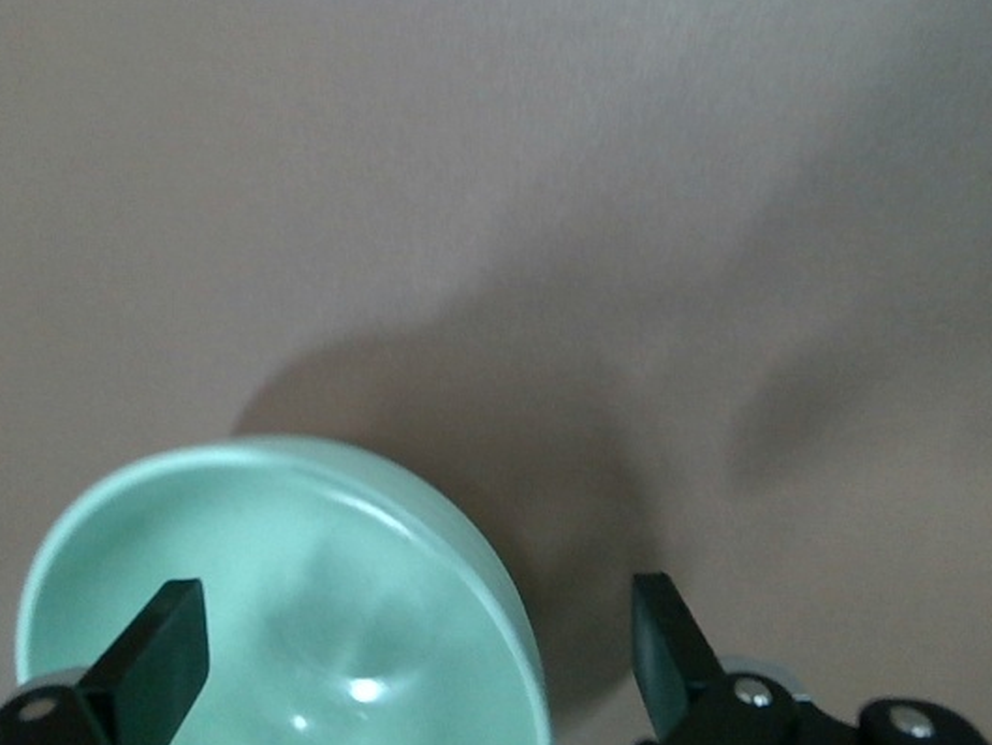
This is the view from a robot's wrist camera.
The z-distance from the camera to the green bowl at x=289, y=609 is 21.0cm.
In image space, the end effector points at the green bowl at x=289, y=609 after moving down.
The lateral shift required before the jaws line up with the green bowl at x=289, y=609 is 4.2cm to the left.
